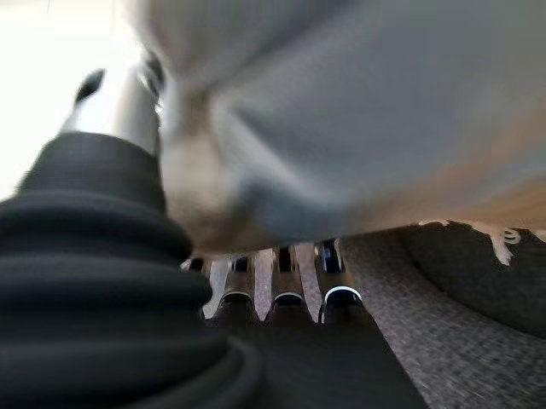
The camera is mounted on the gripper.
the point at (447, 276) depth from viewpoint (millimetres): 419
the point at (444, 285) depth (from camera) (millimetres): 413
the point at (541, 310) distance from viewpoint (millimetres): 314
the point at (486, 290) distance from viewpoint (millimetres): 370
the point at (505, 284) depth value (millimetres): 350
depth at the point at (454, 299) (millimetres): 396
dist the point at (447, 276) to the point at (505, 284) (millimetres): 74
